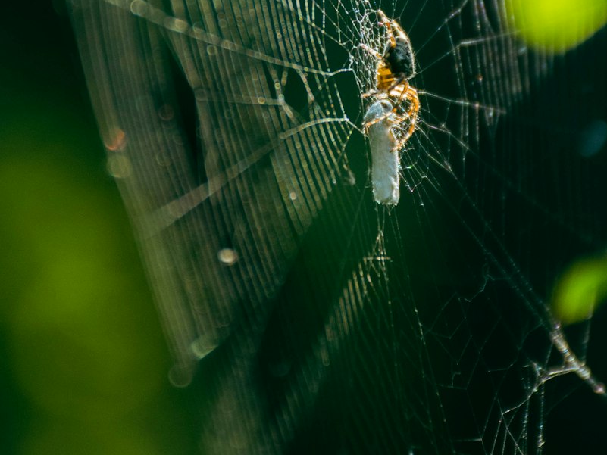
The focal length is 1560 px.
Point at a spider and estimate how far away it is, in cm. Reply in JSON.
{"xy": [395, 81], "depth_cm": 14.0}
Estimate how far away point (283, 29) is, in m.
0.158
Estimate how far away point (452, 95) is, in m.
0.145
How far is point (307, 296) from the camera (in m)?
0.188
